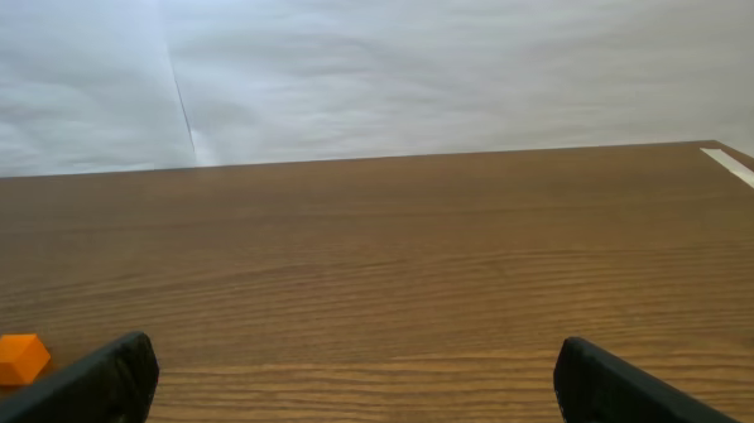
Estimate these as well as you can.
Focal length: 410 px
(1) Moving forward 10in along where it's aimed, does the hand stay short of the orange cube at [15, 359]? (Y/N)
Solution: N
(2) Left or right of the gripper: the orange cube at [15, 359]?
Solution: left
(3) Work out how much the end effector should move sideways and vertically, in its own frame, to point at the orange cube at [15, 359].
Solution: 9.8in left, then 5.8in down
